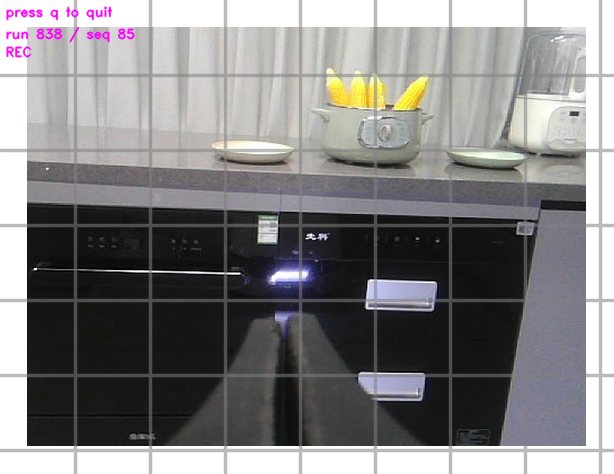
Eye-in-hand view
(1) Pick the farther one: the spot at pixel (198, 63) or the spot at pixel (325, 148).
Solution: spot at pixel (198, 63)
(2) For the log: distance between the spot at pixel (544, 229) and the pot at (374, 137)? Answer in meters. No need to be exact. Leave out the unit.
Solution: 0.4
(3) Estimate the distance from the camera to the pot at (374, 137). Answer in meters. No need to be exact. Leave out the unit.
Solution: 1.3
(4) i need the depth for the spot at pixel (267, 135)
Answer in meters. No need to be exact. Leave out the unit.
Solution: 1.8
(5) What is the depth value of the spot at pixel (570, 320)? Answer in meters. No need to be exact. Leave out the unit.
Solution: 1.4
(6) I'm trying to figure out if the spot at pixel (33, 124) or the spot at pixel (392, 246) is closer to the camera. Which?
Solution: spot at pixel (392, 246)
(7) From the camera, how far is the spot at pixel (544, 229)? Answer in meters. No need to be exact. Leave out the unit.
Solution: 1.3
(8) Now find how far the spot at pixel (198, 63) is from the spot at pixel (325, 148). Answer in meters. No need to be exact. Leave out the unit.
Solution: 0.6
